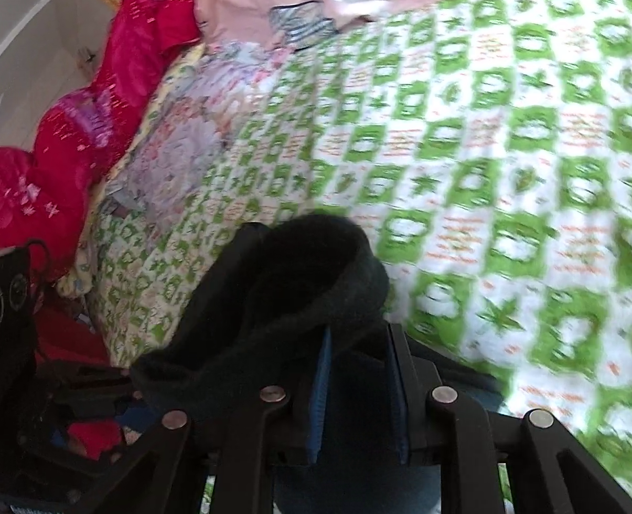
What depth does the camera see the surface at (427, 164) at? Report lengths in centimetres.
24.0 cm
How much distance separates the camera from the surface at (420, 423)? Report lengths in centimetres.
6.7 cm
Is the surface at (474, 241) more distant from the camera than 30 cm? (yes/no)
No
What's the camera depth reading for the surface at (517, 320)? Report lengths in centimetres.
14.2 cm
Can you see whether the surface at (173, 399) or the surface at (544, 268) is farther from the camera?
The surface at (544, 268)
